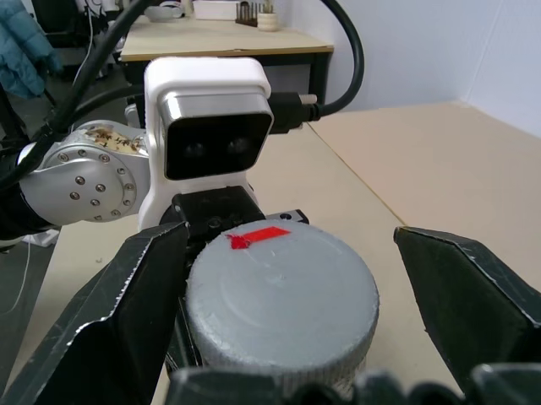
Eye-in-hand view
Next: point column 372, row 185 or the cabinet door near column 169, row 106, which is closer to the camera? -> I can't tell, because I don't see any cabinet door.
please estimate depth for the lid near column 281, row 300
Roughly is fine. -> roughly 8 cm
